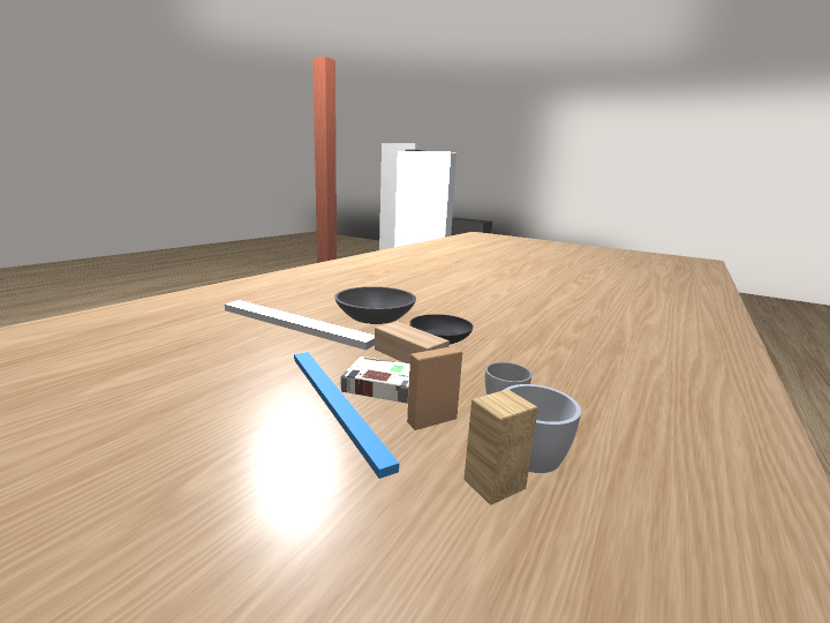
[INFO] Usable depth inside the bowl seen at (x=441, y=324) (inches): 0.7 inches
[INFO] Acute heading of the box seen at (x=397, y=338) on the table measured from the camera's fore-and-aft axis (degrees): 47 degrees
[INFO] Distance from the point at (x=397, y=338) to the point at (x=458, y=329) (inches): 5.3 inches
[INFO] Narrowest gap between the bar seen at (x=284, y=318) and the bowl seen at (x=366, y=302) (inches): 1.5 inches
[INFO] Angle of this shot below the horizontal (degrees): 18 degrees
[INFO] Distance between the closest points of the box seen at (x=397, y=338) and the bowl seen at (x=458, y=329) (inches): 0.4 inches
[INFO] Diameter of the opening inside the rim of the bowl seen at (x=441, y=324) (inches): 3.5 inches
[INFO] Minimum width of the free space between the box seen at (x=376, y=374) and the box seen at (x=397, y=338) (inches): 0.9 inches
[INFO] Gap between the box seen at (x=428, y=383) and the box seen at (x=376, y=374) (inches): 1.1 inches
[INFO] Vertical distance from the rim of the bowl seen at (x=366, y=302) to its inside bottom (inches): 1.2 inches
